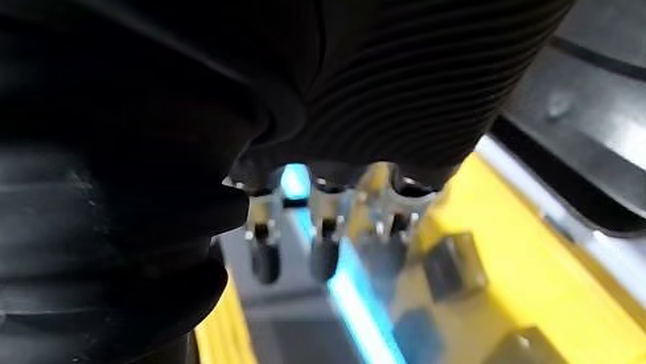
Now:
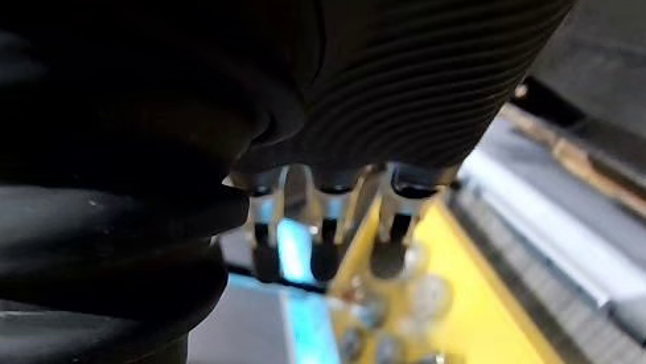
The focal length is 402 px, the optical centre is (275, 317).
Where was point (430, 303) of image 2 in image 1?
hidden
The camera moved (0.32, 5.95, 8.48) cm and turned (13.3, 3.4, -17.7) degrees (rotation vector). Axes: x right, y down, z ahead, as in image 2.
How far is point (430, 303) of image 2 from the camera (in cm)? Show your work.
In image 1: hidden, so can't triangulate
Depth by eye ≈ 75.3 cm
